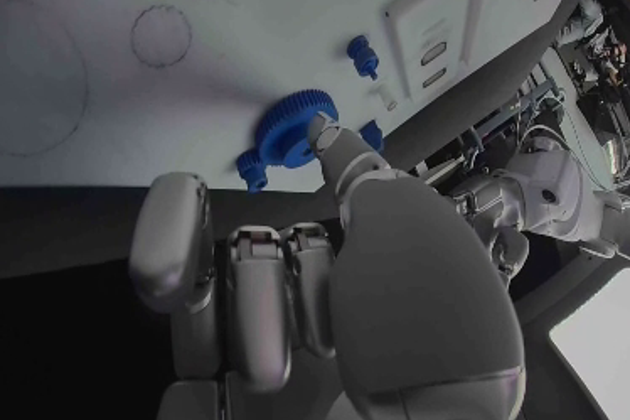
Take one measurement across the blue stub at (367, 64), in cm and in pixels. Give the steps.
True size ≈ 2.2 cm
Endpoints: (354, 40), (375, 78)
Size in the image = √((375 - 354)² + (78 - 40)²) = 43 px
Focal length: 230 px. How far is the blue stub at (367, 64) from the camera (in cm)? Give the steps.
Depth = focal length × true size / size in the image = 230 × 2.2 / 43 = 11.8 cm
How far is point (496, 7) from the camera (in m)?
0.123
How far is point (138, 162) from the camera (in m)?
0.094
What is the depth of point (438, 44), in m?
0.140
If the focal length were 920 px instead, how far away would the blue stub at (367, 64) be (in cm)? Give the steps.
Depth = focal length × true size / size in the image = 920 × 2.2 / 43 = 47.1 cm
